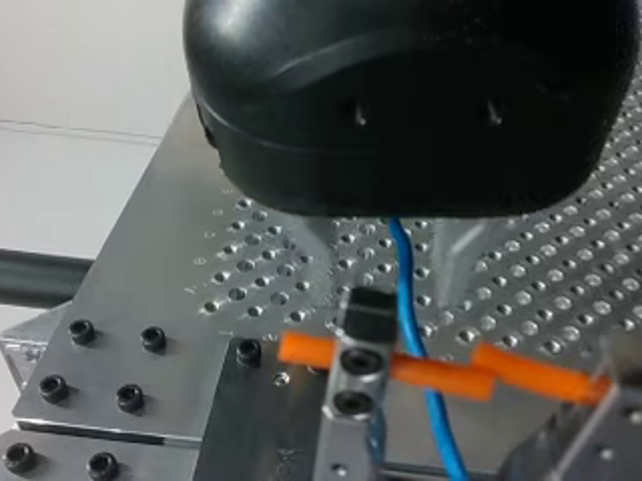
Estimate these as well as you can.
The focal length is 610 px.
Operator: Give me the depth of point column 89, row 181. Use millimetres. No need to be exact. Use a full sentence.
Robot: In this image, the depth of point column 89, row 181 is roughly 1483 millimetres.
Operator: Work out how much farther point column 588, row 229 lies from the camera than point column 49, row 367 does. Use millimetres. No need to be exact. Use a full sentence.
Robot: The extra depth of point column 588, row 229 over point column 49, row 367 is 95 millimetres.
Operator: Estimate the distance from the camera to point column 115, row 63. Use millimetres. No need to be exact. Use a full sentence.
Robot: The image puts point column 115, row 63 at a depth of 1475 millimetres.
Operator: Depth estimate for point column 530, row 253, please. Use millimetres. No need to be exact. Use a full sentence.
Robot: In this image, the depth of point column 530, row 253 is roughly 330 millimetres.
